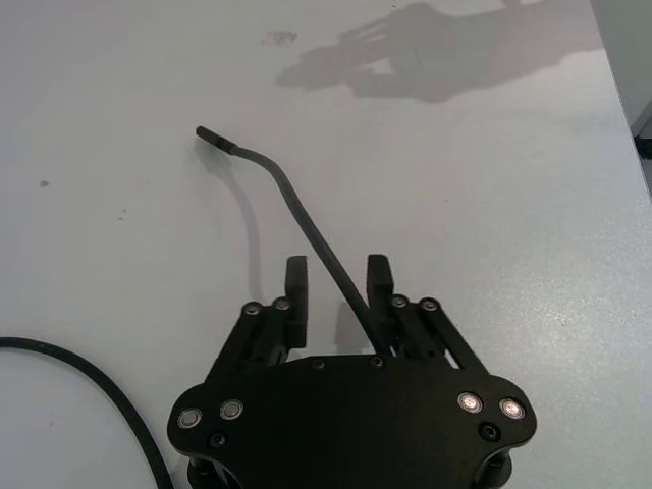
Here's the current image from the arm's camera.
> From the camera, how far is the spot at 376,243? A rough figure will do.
224 millimetres
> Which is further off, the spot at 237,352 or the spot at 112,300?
the spot at 112,300
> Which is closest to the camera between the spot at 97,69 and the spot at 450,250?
the spot at 450,250
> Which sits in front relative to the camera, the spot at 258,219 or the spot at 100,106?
the spot at 258,219
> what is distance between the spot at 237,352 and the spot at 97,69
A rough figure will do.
305 millimetres
